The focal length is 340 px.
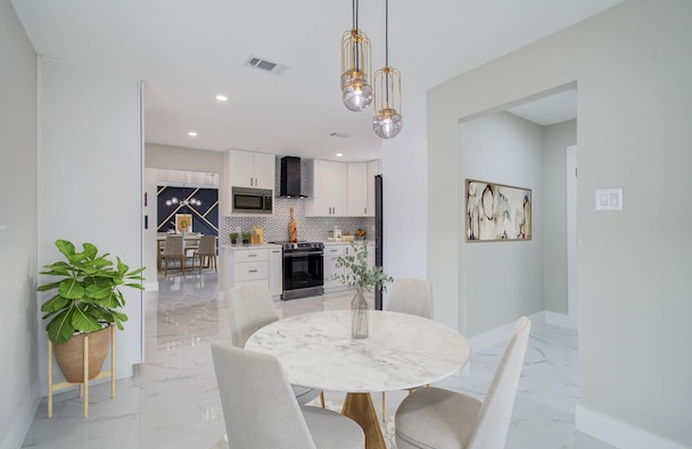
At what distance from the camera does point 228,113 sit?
3.81m

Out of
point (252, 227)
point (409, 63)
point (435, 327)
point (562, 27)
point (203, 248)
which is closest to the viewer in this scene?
point (435, 327)

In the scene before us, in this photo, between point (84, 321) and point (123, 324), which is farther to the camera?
point (123, 324)

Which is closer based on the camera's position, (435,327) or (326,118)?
(435,327)

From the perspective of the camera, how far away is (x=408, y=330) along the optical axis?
1.74 m

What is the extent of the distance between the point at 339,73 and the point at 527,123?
8.37 ft

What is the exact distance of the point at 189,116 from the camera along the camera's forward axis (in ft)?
12.9

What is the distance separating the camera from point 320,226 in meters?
6.92

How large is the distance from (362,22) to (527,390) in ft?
9.28

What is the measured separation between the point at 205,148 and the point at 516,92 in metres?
4.76

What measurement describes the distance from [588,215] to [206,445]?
2.62 metres

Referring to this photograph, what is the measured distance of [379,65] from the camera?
2.65 meters

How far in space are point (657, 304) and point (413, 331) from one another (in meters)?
1.33

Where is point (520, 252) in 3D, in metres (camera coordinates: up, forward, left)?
(-0.33, 3.96, -2.01)

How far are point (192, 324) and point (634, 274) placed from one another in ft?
14.2

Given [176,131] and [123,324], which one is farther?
[176,131]

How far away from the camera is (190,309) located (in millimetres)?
5042

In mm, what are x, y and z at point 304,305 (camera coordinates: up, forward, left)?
(-1249, 5332, 644)

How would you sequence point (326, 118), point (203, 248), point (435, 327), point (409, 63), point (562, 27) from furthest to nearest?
1. point (203, 248)
2. point (326, 118)
3. point (409, 63)
4. point (562, 27)
5. point (435, 327)

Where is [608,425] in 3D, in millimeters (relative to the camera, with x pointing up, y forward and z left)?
(-1153, 1981, -1503)

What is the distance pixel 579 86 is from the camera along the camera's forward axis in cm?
212

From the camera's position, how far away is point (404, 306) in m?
2.37

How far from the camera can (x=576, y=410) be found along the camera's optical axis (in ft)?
6.95
